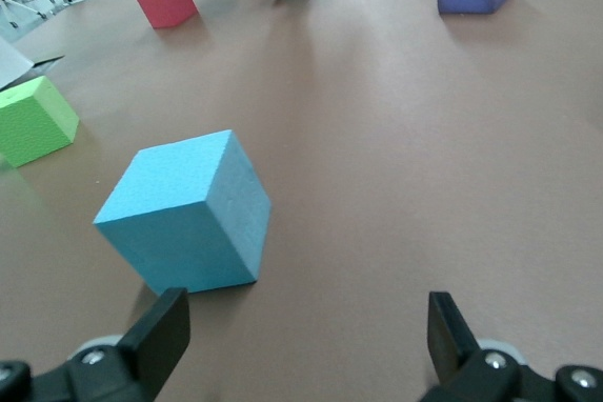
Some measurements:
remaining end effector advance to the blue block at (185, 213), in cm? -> approximately 2.8 cm
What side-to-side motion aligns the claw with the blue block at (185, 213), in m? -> left by 0.060 m
